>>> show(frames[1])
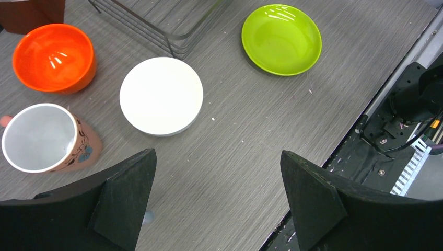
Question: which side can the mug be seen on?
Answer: Left.

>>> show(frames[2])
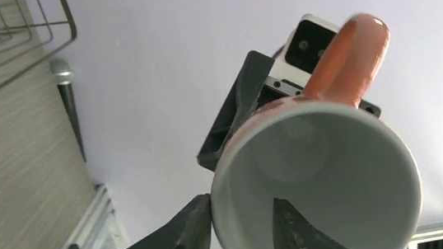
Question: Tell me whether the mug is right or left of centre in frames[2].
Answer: Right.

